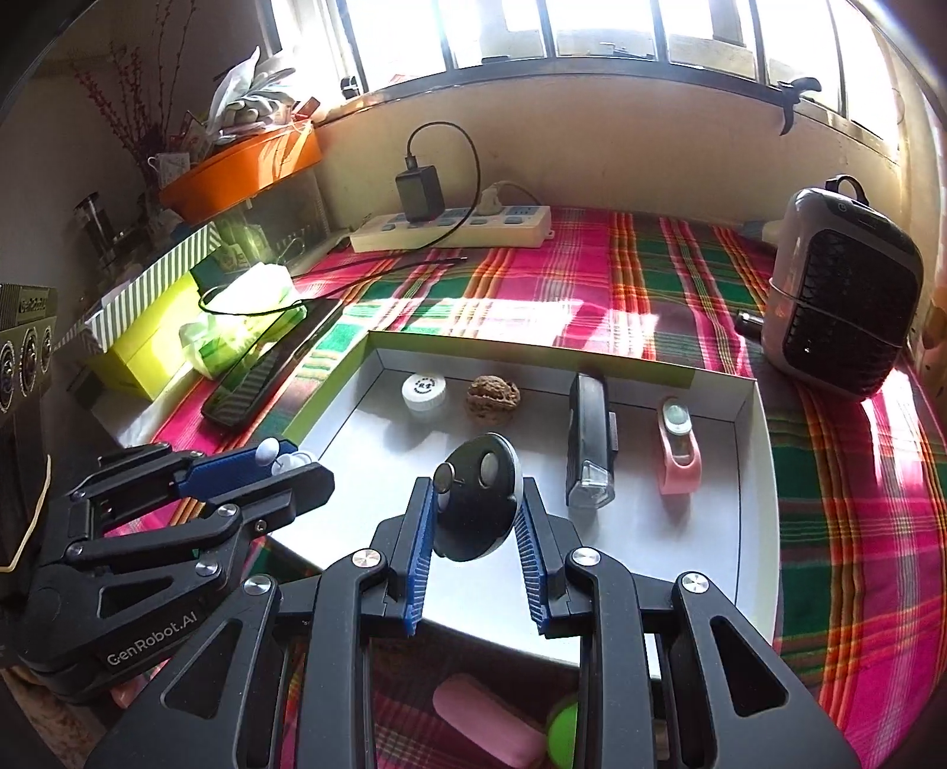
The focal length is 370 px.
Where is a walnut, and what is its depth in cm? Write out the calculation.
Pixel: (491, 398)
Edges: (481, 425), (500, 378)
Size in pixels = sqrt((500 - 481)**2 + (425 - 378)**2) = 51 px
Real size ~ 2.7 cm
Distance from the camera = focal length * real size / size in pixels = 370 * 2.7 / 51 = 19.6 cm
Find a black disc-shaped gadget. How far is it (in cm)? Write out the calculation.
Pixel: (478, 484)
Edges: (478, 437), (478, 557)
Size in pixels = 557 - 437 = 120 px
Real size ~ 3.8 cm
Distance from the camera = focal length * real size / size in pixels = 370 * 3.8 / 120 = 11.7 cm
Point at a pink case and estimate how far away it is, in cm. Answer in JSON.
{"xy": [472, 708], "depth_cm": 9.3}
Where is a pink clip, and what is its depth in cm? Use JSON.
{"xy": [679, 468], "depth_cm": 14.5}
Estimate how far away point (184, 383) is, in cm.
32.8
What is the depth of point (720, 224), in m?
0.36
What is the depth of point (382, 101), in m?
0.39
